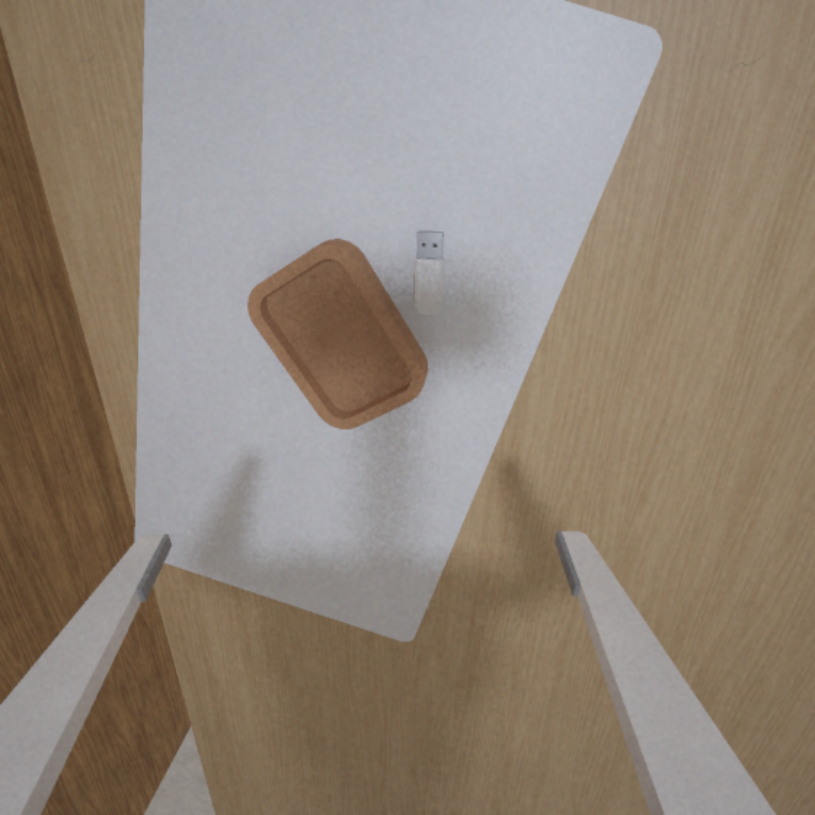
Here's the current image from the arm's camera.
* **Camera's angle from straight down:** 29°
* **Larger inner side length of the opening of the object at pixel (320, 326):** 76 millimetres
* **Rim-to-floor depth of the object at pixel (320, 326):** 9 millimetres
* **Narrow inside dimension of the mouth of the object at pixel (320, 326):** 52 millimetres
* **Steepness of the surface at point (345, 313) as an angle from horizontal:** 0°
